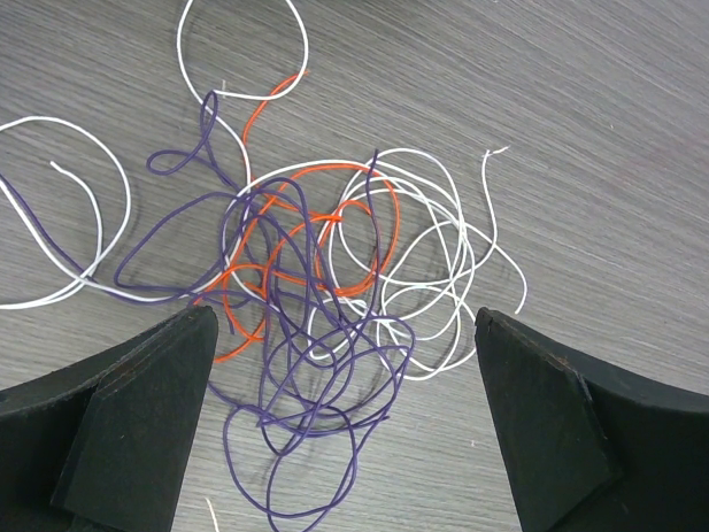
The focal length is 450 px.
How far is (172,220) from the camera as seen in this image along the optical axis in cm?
24.8

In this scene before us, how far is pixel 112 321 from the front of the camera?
0.24m

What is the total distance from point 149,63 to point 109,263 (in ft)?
0.37

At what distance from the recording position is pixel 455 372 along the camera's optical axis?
0.30m

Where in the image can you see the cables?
(313, 298)

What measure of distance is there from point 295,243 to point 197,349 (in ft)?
0.47

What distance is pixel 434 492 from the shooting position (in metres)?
0.29

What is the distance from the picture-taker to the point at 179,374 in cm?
11.8

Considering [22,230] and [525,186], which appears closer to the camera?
[22,230]

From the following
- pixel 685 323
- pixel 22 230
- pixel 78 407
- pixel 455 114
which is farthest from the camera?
pixel 685 323

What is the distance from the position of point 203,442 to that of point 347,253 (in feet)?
0.45

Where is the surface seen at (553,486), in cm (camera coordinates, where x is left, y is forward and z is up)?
(-4.2, 9.4, -4.6)

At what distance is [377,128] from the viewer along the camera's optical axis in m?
0.29

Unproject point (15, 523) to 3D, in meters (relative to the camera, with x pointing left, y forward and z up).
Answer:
(0.049, 0.065, -0.037)

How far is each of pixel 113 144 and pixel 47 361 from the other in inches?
4.63

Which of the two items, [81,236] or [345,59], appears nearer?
[81,236]

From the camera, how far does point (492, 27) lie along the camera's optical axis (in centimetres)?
32.1

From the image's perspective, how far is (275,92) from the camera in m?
0.27
